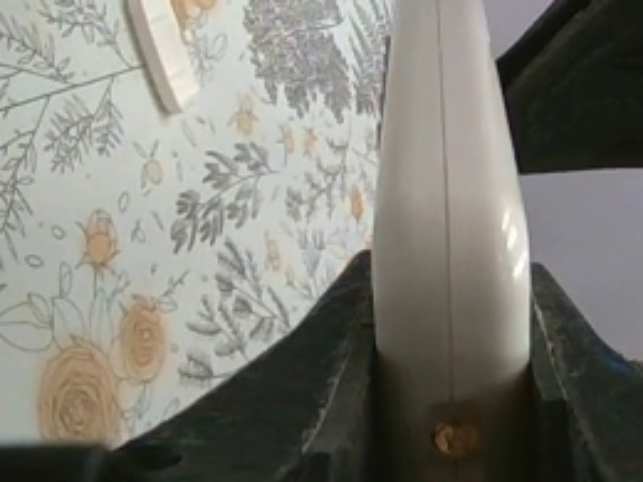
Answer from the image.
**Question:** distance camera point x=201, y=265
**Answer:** roughly 39.3 cm

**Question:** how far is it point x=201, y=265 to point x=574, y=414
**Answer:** roughly 31.6 cm

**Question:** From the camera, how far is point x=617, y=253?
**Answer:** roughly 79.3 cm

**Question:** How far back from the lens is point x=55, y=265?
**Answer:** roughly 31.1 cm

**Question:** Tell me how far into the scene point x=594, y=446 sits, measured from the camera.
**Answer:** roughly 7.5 cm

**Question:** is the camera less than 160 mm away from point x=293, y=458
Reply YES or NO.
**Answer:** YES

